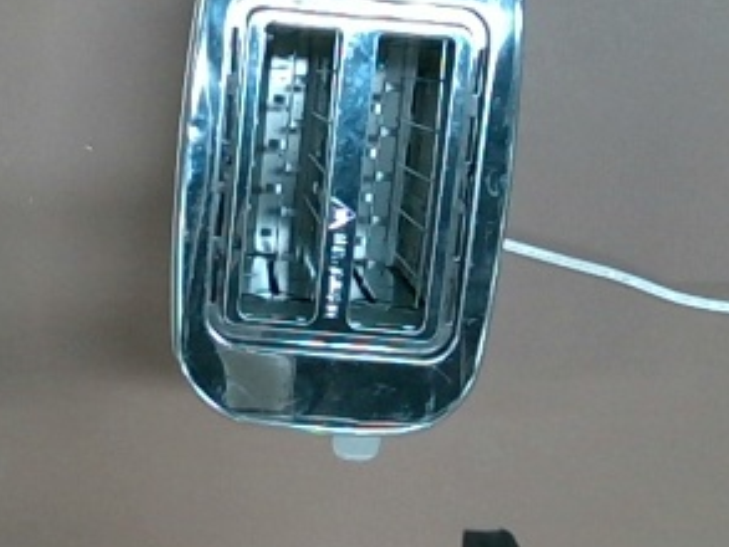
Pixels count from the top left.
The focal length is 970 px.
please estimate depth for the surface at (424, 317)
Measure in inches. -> 18.7 in.
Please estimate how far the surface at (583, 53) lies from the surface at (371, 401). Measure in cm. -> 28.8 cm.
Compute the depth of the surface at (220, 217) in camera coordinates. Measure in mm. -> 444 mm.
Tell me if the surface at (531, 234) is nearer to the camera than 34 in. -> Yes.
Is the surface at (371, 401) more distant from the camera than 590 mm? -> No.
